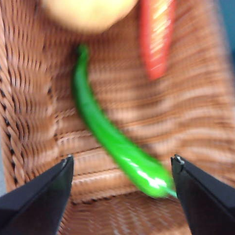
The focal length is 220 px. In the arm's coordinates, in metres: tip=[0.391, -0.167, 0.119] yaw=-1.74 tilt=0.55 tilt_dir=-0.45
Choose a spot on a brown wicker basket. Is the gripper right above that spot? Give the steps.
Brown wicker basket: pixel (22, 97)
Going straight down, the gripper lands at: (110, 160)
Offset right in the picture ≈ -0.074 m
Offset up in the picture ≈ 0.050 m
Picture right, in the arm's axes = (cos(yaw), sin(yaw)) = (cos(-1.74), sin(-1.74)) = (-0.168, -0.986)
Picture up, in the arm's axes = (-sin(yaw), cos(yaw)) = (0.986, -0.168)
Move = offset right · picture right + offset up · picture up = -0.074 · (-0.168, -0.986) + 0.050 · (0.986, -0.168) = (0.062, 0.065) m
New position = tip + move = (0.391, -0.167) + (0.062, 0.065) = (0.453, -0.102) m
Length of the move = √(0.062² + 0.065²) = 0.090 m
Lined up (within 0.02 m)? 0.090 ≥ 0.02, so no
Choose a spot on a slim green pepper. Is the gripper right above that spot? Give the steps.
Slim green pepper: pixel (112, 137)
Going straight down, the gripper lands at: (110, 160)
Offset right in the picture ≈ 0.001 m
Offset up in the picture ≈ 0.019 m
Picture right, in the arm's axes = (cos(yaw), sin(yaw)) = (cos(-1.74), sin(-1.74)) = (-0.168, -0.986)
Picture up, in the arm's axes = (-sin(yaw), cos(yaw)) = (0.986, -0.168)
Move = offset right · picture right + offset up · picture up = 0.001 · (-0.168, -0.986) + 0.019 · (0.986, -0.168) = (0.019, -0.004) m
New position = tip + move = (0.391, -0.167) + (0.019, -0.004) = (0.410, -0.171) m
Length of the move = √(0.019² + (-0.004)²) = 0.019 m
Lined up (within 0.02 m)? 0.019 < 0.02, so yes
